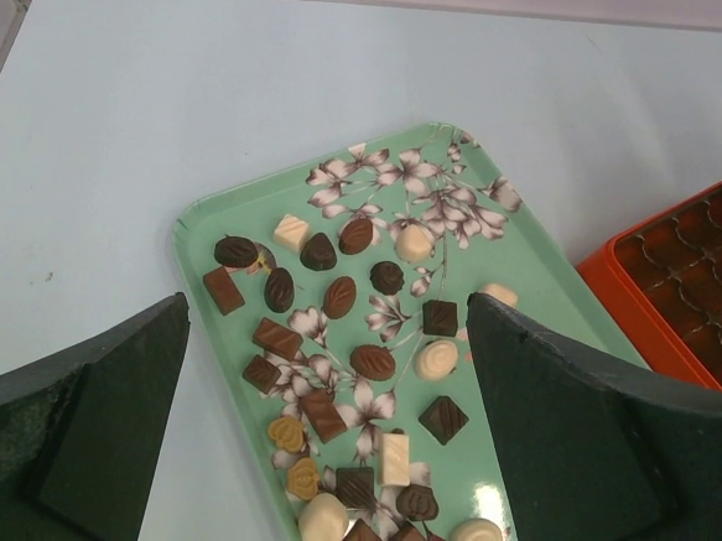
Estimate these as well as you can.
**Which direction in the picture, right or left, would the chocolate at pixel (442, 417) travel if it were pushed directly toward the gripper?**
Left

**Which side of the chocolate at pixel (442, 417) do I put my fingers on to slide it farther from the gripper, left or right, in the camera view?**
Left

